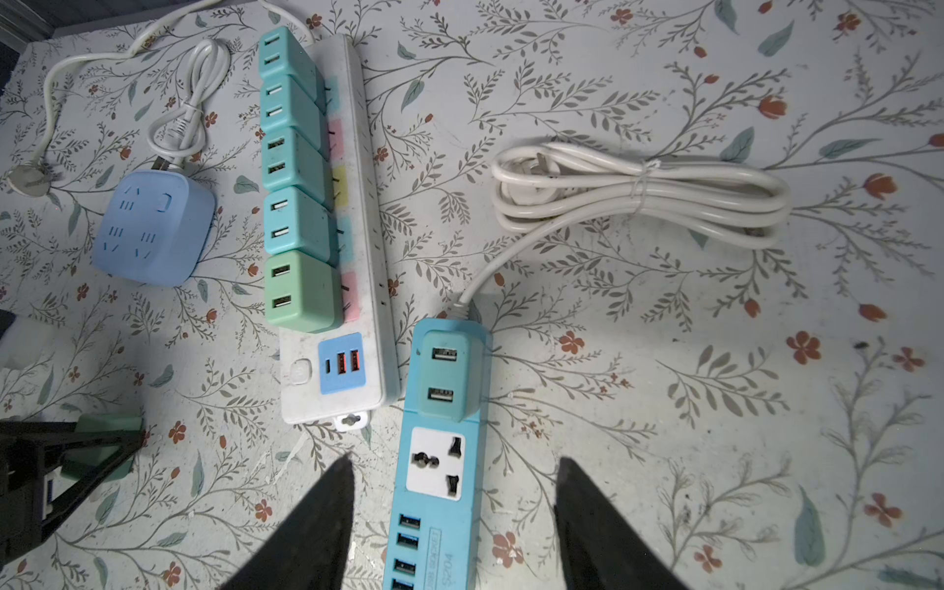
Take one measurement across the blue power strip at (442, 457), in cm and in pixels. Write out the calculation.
Real size ≈ 5.1 cm
Endpoints: (399, 452), (482, 462)
Apparent size = √((482 - 399)² + (462 - 452)²) = 84 px
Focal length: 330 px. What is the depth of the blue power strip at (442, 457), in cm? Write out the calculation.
Depth = focal length × real size / apparent size = 330 × 5.1 / 84 = 20.0 cm
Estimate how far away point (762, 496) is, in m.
0.18
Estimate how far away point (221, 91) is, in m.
0.36
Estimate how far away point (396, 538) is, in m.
0.19
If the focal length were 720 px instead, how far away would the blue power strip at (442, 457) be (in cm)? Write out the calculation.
Depth = focal length × real size / apparent size = 720 × 5.1 / 84 = 43.7 cm
